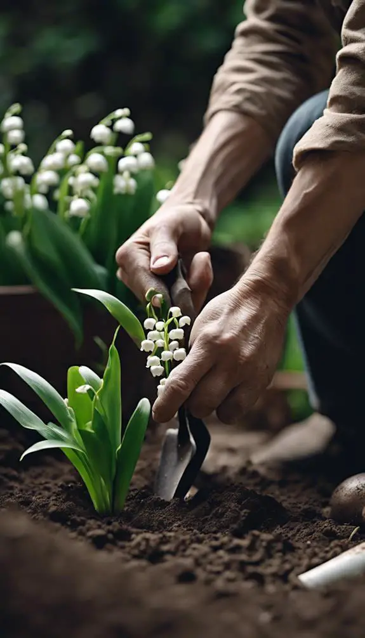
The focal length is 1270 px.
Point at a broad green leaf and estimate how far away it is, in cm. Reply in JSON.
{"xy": [112, 396], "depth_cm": 113.1}
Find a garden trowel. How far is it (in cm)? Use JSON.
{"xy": [190, 428], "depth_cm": 117.7}
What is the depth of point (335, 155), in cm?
111.5
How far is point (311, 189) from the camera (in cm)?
112.1
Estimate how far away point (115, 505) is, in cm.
112.7
